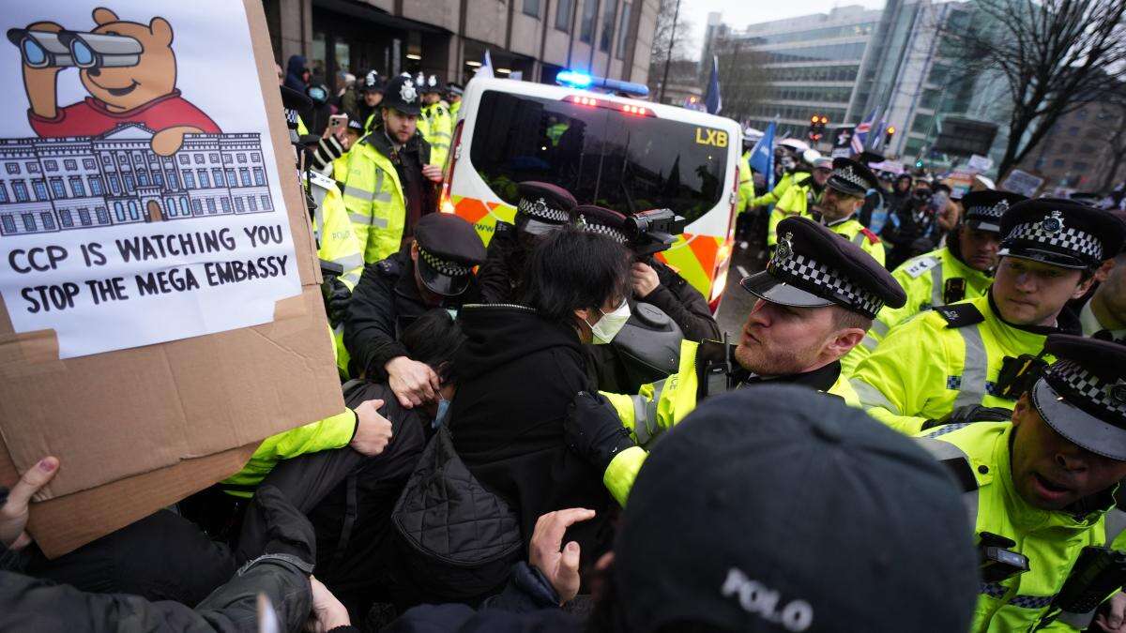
### distance from camera to the yellow hi-vis jacket at x=665, y=414? Use a full sentence.
Seen from the camera, the yellow hi-vis jacket at x=665, y=414 lies at a depth of 124.1 cm.

### Using depth, how far is the police cap at x=823, y=273 from the yellow hi-vis jacket at x=665, y=414? Use a full sentence.
Going straight from the police cap at x=823, y=273 to the yellow hi-vis jacket at x=665, y=414 covers 40.8 cm.

